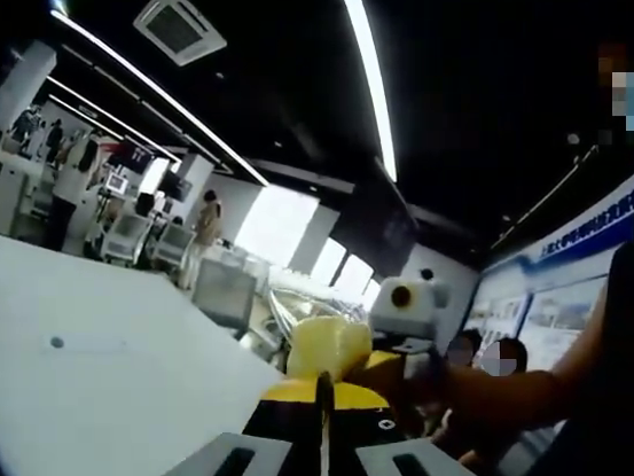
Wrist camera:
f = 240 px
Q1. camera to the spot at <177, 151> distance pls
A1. 540.9 centimetres.

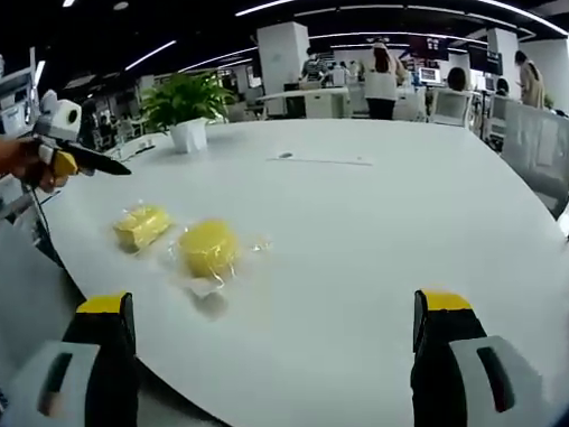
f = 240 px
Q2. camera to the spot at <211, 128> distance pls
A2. 131.4 centimetres.

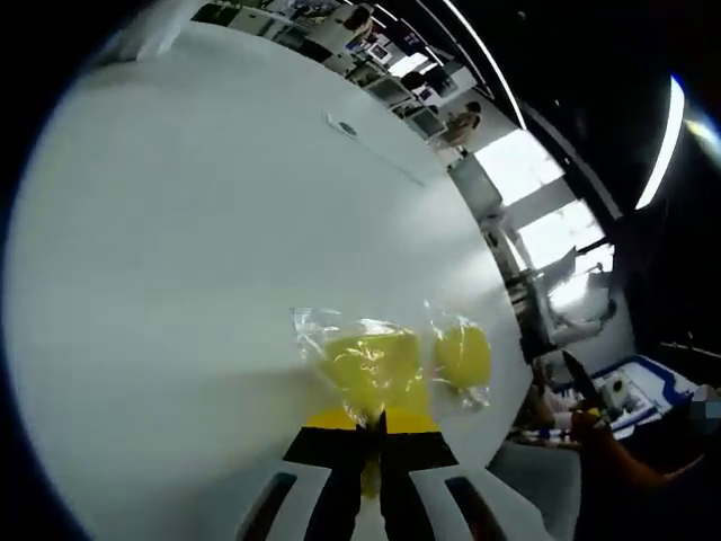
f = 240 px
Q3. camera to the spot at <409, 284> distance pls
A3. 28.8 centimetres.

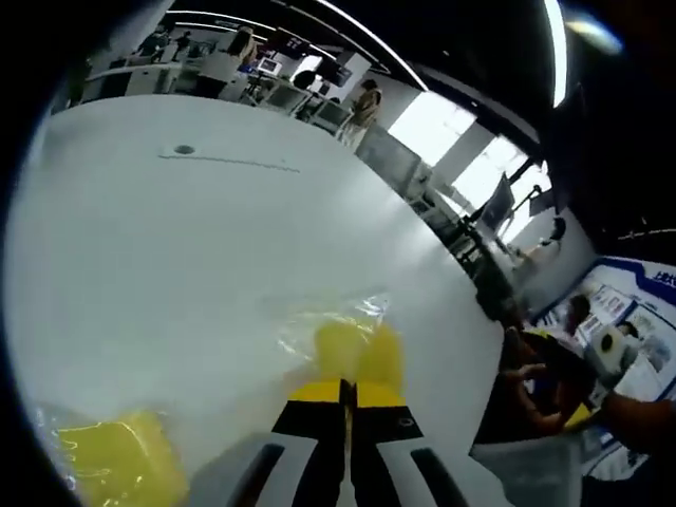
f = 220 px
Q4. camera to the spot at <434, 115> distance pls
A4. 361.2 centimetres.

